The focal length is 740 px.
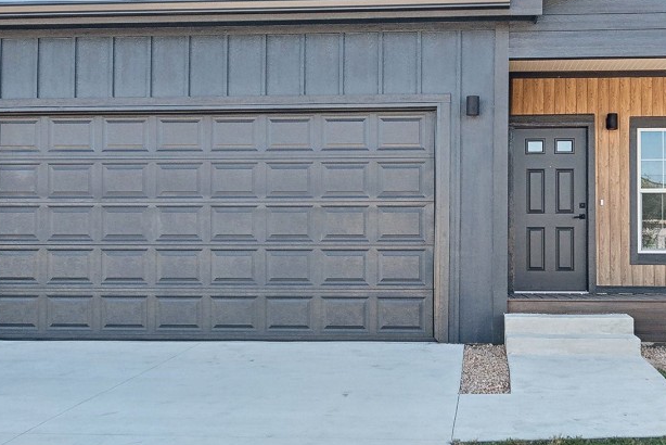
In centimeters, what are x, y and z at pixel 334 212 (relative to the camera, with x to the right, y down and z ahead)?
(3, -10, 753)

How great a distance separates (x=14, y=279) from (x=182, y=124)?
2.39 m

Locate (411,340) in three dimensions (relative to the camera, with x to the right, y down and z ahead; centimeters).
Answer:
(80, 119, 731)

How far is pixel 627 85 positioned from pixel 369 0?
3.56 meters

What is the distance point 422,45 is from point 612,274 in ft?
12.0

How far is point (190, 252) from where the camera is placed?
774cm

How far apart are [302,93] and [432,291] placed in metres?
2.40

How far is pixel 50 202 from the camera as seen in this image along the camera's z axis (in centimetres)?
800

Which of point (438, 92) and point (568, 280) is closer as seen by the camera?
point (438, 92)

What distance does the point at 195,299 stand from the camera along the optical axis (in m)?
7.70

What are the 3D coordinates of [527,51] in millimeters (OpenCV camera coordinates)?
(1982, -1729, 7420)

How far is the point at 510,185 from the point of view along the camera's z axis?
8.85 meters

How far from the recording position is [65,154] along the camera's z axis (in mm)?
8044

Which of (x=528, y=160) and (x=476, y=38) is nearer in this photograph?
(x=476, y=38)

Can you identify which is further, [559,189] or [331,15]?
[559,189]

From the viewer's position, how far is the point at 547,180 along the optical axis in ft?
28.9

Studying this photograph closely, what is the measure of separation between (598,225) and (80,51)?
6128 millimetres

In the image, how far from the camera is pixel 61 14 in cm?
780

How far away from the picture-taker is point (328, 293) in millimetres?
7472

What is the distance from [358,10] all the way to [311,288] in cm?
280

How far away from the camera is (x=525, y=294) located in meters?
8.41
